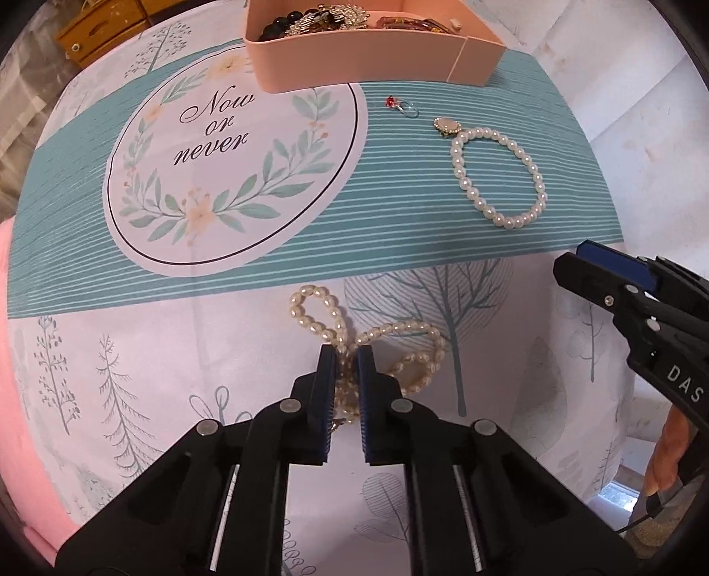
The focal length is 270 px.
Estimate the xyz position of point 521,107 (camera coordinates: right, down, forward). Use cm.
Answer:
(16.2, -16.0, 17.8)

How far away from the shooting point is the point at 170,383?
14.0 centimetres

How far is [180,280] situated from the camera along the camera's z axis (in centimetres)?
14.9

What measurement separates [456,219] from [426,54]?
12.1 centimetres

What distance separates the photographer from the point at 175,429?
135mm

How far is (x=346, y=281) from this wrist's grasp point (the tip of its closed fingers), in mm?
40

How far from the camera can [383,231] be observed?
0.157m

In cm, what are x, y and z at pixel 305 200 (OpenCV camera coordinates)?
(-2.5, -4.8, 15.9)

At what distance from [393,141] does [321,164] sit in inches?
2.02

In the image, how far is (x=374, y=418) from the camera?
80 millimetres

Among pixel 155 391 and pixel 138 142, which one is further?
pixel 138 142

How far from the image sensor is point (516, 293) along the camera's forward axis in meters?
0.156

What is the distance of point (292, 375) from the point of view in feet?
0.473

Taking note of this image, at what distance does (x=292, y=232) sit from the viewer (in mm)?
155

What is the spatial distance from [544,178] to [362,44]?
0.555ft

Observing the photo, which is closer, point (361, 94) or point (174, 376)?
point (174, 376)

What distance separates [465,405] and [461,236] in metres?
0.106

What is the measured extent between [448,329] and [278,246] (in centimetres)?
11.0

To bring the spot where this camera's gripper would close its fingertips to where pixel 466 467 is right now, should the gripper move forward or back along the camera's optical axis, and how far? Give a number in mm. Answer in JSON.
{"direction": "back", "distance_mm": 68}

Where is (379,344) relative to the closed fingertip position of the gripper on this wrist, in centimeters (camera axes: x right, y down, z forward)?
(1.7, 0.1, 1.4)

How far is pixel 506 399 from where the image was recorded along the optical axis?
147mm

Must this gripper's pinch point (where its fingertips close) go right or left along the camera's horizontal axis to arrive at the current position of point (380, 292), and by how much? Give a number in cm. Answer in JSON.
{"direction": "right", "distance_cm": 1.9}

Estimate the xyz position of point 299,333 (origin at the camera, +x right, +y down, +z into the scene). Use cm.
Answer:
(-2.6, 3.0, 14.7)

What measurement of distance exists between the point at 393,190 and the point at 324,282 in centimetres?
7.0

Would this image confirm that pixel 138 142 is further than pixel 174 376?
Yes
